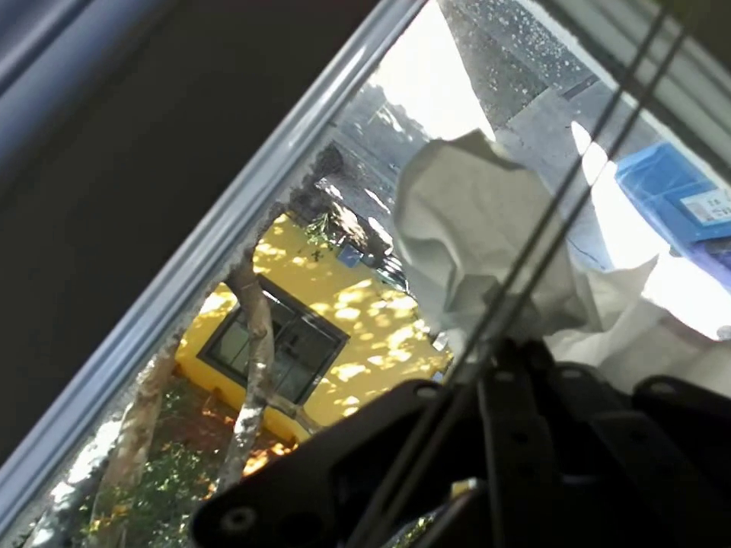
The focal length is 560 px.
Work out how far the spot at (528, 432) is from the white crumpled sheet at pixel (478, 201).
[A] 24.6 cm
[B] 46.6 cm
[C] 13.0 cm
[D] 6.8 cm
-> [D] 6.8 cm
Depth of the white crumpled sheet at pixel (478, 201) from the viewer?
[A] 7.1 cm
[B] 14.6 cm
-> [B] 14.6 cm
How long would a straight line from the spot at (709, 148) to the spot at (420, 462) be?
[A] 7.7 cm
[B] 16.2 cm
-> [B] 16.2 cm
